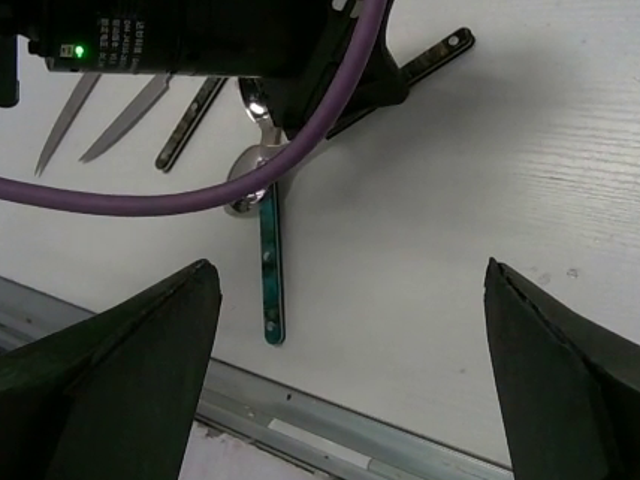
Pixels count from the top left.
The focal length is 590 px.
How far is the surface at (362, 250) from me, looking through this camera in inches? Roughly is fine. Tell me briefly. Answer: It's 15 inches away.
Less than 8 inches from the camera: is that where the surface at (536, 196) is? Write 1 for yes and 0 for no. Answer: 0
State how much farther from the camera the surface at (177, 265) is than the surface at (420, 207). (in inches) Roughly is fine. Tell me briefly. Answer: 4 inches behind.
